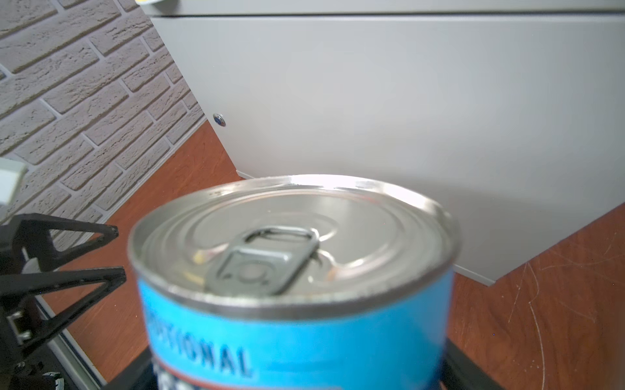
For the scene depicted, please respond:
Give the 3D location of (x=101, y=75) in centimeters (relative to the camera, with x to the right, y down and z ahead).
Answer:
(-49.4, -26.8, 54.6)

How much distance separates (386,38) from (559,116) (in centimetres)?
13.0

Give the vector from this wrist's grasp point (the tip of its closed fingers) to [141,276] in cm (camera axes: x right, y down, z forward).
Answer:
(-3.7, -3.1, -4.1)

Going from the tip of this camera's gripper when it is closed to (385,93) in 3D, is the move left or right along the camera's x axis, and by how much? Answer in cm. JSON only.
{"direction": "right", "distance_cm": 8.1}

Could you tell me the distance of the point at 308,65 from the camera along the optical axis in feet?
0.748

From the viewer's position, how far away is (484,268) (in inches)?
12.17

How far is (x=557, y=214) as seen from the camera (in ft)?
0.658

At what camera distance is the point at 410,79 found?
184 millimetres

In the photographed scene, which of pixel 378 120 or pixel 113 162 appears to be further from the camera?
pixel 113 162

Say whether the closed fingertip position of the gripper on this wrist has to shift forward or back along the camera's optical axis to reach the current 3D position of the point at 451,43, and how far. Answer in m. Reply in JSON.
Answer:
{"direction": "forward", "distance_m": 0.059}

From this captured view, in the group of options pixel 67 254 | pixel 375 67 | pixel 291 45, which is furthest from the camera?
pixel 67 254

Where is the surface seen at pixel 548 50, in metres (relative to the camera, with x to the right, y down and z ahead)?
(0.150, -0.079, 0.132)

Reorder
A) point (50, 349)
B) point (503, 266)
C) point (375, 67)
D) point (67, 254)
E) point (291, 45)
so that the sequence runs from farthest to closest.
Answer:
1. point (50, 349)
2. point (503, 266)
3. point (67, 254)
4. point (291, 45)
5. point (375, 67)

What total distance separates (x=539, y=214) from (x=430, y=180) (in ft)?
0.316

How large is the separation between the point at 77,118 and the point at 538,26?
0.787m

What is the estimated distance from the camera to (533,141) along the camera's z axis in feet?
0.557

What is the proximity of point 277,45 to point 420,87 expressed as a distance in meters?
0.147

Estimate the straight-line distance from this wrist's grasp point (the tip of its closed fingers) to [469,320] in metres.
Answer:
0.353

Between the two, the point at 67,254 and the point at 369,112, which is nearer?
the point at 369,112

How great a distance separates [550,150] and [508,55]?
0.267 ft

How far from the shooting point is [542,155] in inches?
6.79

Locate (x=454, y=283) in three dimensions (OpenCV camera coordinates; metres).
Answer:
(0.244, 0.137, 0.344)

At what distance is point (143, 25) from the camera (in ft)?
1.964

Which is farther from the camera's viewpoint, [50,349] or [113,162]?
[113,162]

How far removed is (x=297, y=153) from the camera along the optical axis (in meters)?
0.357

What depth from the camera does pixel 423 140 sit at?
21.9 centimetres

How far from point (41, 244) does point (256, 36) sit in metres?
0.319
